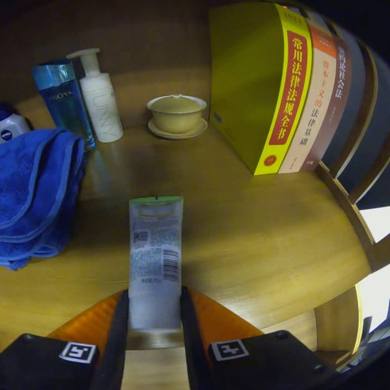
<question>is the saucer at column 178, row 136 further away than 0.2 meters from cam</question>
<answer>Yep.</answer>
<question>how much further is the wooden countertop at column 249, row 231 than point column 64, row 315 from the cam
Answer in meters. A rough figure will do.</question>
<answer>0.09</answer>
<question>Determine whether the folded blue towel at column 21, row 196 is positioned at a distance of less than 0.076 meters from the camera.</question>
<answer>Nope.</answer>
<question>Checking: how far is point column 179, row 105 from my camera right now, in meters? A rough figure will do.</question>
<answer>0.29</answer>
